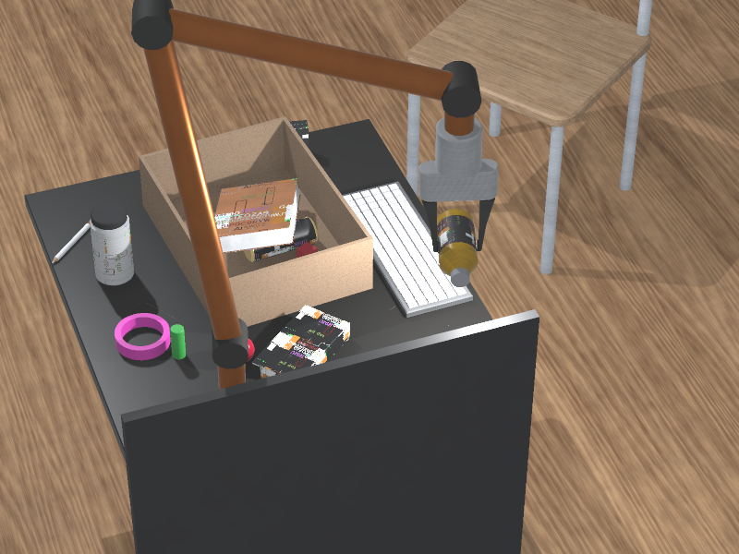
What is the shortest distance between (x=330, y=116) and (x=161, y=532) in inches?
77.90

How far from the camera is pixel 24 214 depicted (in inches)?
195.70

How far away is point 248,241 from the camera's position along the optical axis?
372.7 cm

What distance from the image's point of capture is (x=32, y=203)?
394.2cm

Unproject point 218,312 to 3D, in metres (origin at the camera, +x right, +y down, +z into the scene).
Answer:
(-0.243, 0.057, 3.298)

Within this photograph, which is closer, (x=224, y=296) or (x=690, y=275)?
(x=224, y=296)

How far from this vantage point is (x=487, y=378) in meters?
3.550

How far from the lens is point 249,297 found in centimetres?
364.2

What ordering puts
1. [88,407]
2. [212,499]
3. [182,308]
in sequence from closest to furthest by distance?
[212,499] → [182,308] → [88,407]

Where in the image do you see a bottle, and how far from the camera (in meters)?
(456, 246), 3.238 meters

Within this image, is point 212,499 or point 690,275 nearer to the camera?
point 212,499

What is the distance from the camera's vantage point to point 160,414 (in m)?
3.321

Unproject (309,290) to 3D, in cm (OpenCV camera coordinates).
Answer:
(-10.7, 2.4, 369.6)

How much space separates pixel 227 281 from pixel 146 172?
63.0 centimetres

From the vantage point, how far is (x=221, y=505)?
351.3cm

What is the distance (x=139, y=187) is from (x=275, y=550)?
2.597 ft

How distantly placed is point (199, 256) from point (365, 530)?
2.386ft

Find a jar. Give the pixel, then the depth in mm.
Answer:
[112, 244], 3692 mm

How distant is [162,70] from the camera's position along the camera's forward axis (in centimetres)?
297.8
